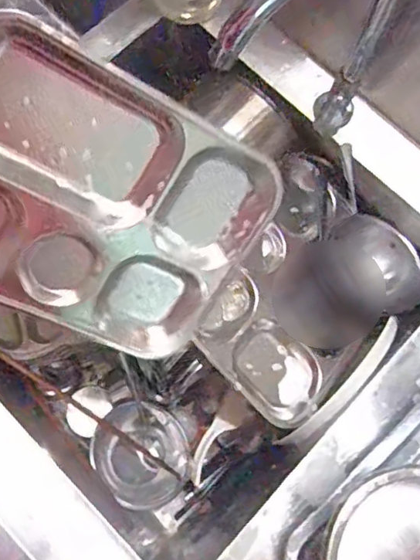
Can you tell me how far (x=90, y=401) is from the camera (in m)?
0.812

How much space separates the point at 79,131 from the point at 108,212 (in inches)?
2.96

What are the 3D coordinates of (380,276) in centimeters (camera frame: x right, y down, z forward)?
(21.5, -0.5, 73.7)

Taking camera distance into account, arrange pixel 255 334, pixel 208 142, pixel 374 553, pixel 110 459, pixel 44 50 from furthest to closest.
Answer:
pixel 110 459
pixel 255 334
pixel 374 553
pixel 208 142
pixel 44 50

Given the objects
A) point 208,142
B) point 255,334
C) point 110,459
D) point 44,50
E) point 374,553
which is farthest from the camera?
point 110,459

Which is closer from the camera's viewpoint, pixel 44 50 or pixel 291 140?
pixel 44 50

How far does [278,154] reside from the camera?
764mm

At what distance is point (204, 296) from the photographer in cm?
56.9

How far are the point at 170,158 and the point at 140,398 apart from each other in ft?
1.346

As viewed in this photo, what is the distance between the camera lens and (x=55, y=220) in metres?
0.502

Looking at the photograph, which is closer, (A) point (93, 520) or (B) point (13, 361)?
(A) point (93, 520)

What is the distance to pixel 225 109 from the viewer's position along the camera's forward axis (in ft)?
2.614

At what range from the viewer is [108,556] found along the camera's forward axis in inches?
23.53

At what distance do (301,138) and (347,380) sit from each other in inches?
12.28

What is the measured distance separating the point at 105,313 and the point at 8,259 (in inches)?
4.04

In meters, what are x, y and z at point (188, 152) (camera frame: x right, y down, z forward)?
(-0.019, -0.111, 0.493)

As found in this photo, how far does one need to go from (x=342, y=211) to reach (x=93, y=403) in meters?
0.434

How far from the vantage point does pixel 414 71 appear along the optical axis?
2.692 feet

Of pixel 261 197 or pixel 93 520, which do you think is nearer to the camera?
pixel 261 197

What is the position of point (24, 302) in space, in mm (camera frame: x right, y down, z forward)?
(-172, 21, 521)

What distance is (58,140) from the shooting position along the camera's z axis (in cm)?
47.5

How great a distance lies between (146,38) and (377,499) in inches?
24.36

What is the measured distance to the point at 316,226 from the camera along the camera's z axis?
2.491ft
